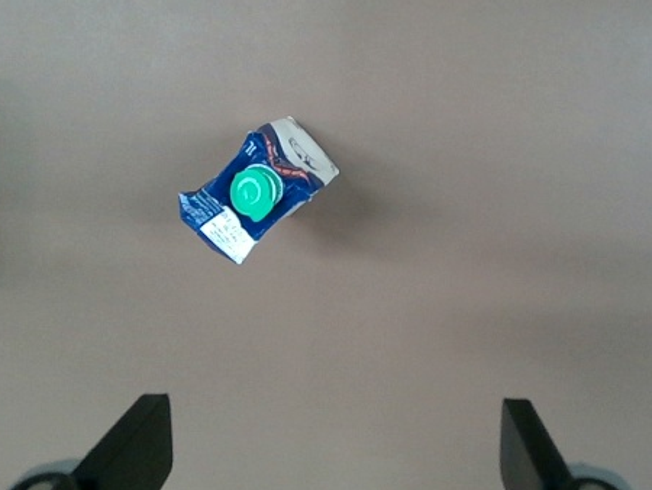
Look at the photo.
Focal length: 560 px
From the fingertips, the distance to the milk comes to 23.0 centimeters.
